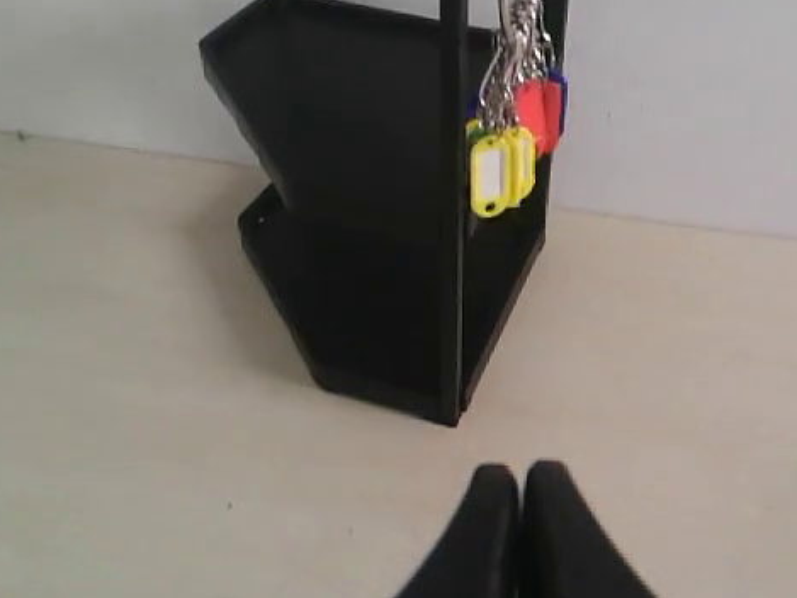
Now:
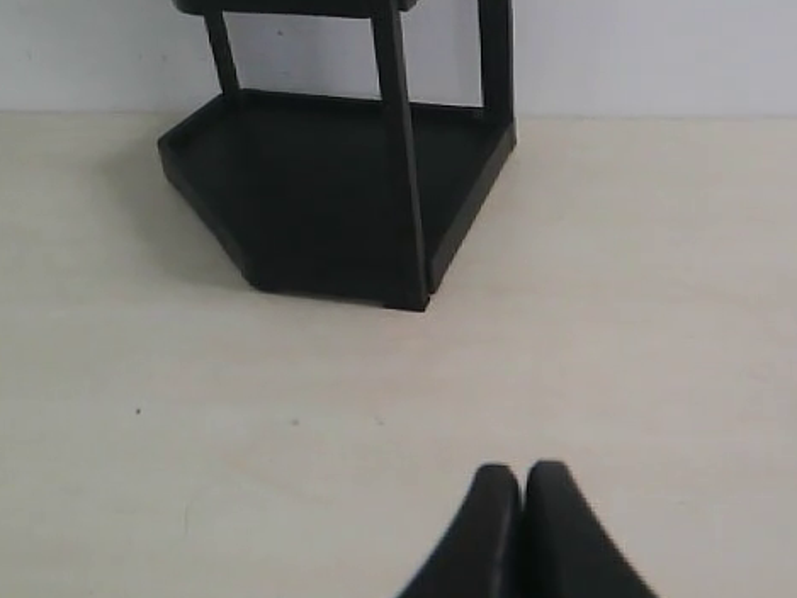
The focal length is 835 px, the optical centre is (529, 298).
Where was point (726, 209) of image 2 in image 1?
[718, 340]
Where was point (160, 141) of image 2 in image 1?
[240, 220]
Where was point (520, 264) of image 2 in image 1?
[539, 382]
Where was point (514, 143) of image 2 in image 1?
[543, 243]
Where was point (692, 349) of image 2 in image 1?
[669, 492]
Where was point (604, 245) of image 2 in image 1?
[610, 369]
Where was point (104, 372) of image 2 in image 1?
[202, 465]
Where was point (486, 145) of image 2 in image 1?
[520, 251]
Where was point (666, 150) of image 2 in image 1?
[676, 261]
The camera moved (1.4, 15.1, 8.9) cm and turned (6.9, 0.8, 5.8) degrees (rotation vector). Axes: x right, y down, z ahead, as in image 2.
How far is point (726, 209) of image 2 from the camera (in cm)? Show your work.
Same point in image 1: (718, 340)
Lens distortion: small
Corrected for the turn = (718, 340) rotated by (-6.9, -0.8, -5.8) degrees = (716, 422)
Disparity in y = 422 - 209 = 213 px
Pixels from centre = 422 - 298 = 124 px
Depth = (focal length · move down - pixels from centre · move ahead) / disparity = (835 · 15.1 - 124 · 8.9) / 213 = (12608.5 - 1103.6) / 213 = 11504.9 / 213 = 54.0 cm
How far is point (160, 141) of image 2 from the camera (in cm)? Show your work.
Same point in image 1: (240, 220)
Lens distortion: small
Corrected for the turn = (240, 220) rotated by (-6.9, -0.8, -5.8) degrees = (226, 351)
Disparity in y = 351 - 141 = 210 px
Pixels from centre = 351 - 298 = 53 px
Depth = (focal length · move down - pixels from centre · move ahead) / disparity = (835 · 15.1 - 53 · 8.9) / 210 = (12608.5 - 471.7) / 210 = 12136.8 / 210 = 57.8 cm
